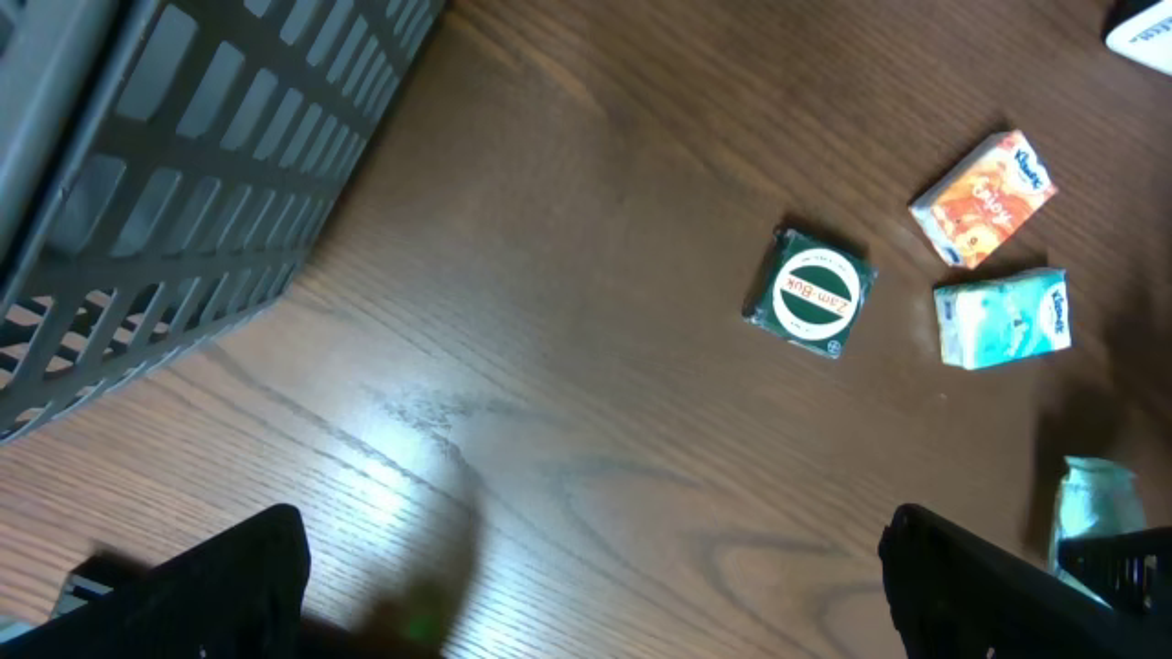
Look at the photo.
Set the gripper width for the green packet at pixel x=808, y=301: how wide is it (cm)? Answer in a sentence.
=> Width-wise, the green packet at pixel x=808, y=301 comes in at 6.3 centimetres.
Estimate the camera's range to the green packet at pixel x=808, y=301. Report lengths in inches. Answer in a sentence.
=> The green packet at pixel x=808, y=301 has a depth from the camera of 14.3 inches.
